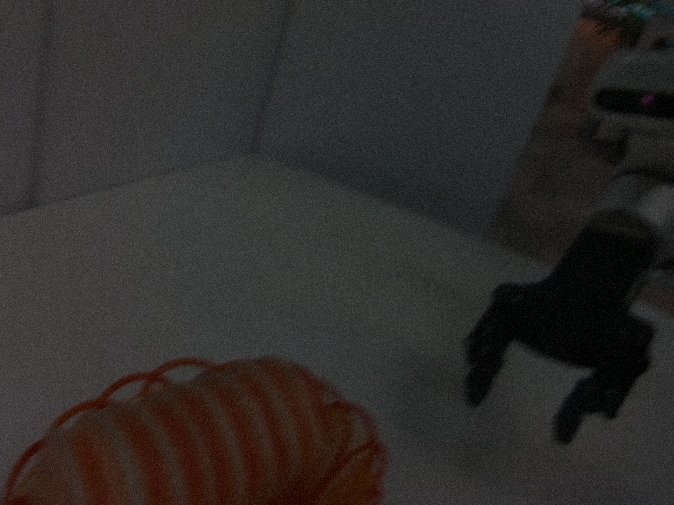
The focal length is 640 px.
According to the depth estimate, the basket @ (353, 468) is 0.319 m from the camera.
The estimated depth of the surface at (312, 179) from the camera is 0.831 m.
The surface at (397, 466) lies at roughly 0.364 m from the camera.
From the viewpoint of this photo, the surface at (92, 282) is 0.450 m away.
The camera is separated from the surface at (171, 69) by 0.621 m.
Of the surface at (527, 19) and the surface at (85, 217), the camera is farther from the surface at (527, 19).
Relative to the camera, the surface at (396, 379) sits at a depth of 0.446 m.
